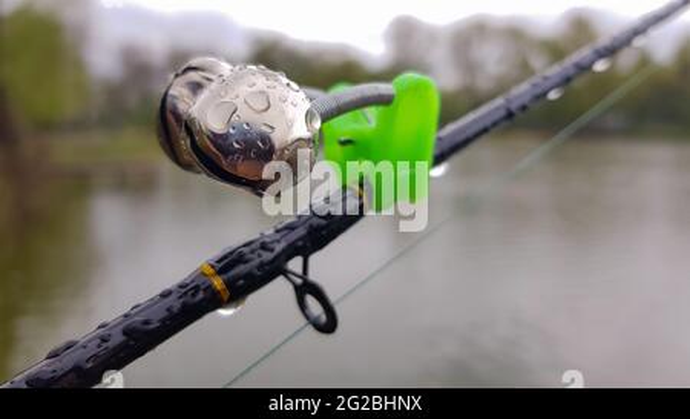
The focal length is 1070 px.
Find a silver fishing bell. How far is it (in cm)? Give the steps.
Pixel: (236, 122)
Edges: (160, 108), (316, 137)
Size in pixels = √((316 - 160)² + (137 - 108)²) = 159 px
Actual size ≈ 2.3 cm
Distance = focal length · actual size / size in pixels = 1070 · 2.3 / 159 = 15.5 cm
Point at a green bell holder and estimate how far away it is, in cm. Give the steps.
Pixel: (388, 141)
Edges: (356, 184), (431, 80)
Size in pixels = √((431 - 356)² + (184 - 80)²) = 128 px
Actual size ≈ 2.3 cm
Distance = focal length · actual size / size in pixels = 1070 · 2.3 / 128 = 19.2 cm
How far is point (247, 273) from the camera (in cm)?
17.0
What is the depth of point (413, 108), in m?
0.19
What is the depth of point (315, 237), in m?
0.18
